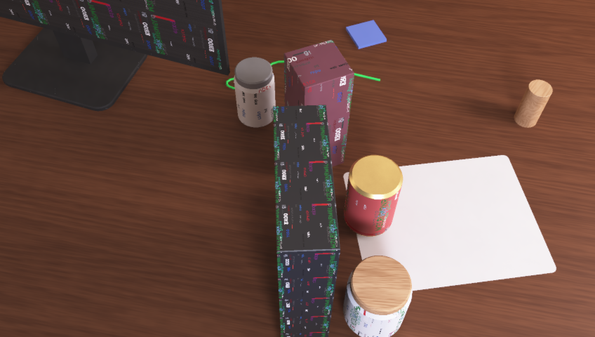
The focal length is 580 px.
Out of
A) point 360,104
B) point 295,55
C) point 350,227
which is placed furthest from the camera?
point 360,104

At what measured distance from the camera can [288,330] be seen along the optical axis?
0.706m

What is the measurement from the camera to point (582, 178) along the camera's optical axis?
931 mm

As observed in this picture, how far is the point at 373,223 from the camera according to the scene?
0.832 meters

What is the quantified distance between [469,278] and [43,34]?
87.5 centimetres

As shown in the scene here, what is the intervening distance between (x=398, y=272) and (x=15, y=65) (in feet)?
2.563

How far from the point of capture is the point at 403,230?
873mm

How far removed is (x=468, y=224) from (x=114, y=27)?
0.637 m

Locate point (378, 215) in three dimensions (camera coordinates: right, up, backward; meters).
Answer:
(0.113, -0.065, -0.814)

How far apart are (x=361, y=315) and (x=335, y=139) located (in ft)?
0.913

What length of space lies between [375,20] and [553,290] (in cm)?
60.2

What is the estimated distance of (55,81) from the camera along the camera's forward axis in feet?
3.395

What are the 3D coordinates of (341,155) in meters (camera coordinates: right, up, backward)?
(0.069, 0.021, -0.926)

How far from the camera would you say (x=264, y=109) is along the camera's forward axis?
950 millimetres

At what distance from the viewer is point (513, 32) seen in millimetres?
1132

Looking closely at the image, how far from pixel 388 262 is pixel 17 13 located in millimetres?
753

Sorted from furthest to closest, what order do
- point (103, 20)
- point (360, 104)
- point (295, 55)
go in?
point (360, 104) > point (103, 20) > point (295, 55)

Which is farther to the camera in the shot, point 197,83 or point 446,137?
point 197,83

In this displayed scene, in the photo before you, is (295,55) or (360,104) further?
(360,104)

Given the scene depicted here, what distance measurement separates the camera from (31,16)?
99.1 centimetres

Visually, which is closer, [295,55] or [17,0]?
[295,55]

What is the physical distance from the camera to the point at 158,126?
988 millimetres

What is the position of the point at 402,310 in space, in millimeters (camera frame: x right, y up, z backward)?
(129, -174, -718)
